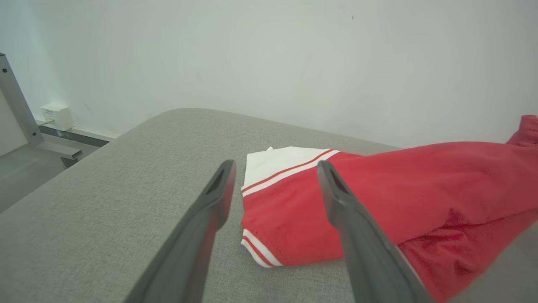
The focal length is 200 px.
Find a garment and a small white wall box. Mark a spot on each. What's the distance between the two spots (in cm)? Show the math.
Garment: at (445, 192), depth ≈ 21.5 cm
Small white wall box: at (55, 110), depth ≈ 72.8 cm
Difference across the image ≈ 103.8 cm
Depth difference = 72.8 − 21.5 = 51.3 cm
Distance = √(difference across the image² + depth difference²) = √(103.8² + 51.3²) = 115.8 cm
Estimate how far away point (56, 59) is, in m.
0.668
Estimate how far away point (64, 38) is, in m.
0.629
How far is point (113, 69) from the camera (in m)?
0.659
